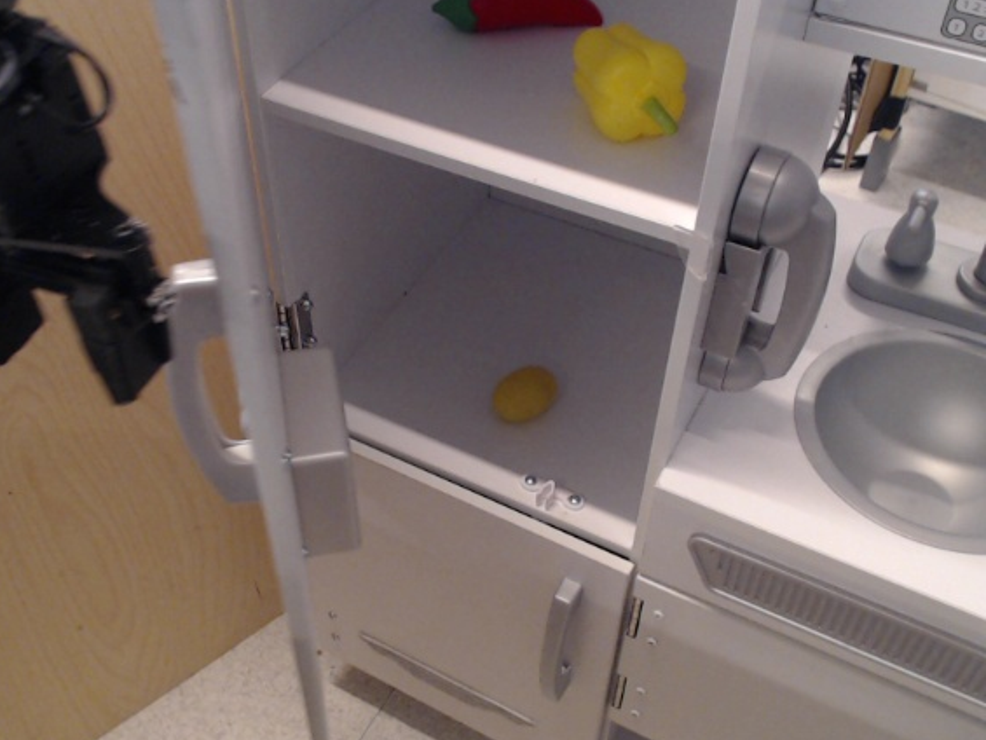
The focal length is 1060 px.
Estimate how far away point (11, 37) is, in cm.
30.3
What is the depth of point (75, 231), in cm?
30.8
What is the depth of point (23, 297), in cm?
37.4
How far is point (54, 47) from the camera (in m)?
0.31
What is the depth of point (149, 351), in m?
0.35
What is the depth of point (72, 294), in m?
0.31
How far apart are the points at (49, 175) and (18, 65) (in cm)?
3.4
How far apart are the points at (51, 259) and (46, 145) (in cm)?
3.6
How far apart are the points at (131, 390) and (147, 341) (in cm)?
1.8
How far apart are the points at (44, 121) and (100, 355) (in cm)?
7.2
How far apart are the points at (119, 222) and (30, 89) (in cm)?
4.4
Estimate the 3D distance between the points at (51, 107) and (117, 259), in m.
0.05
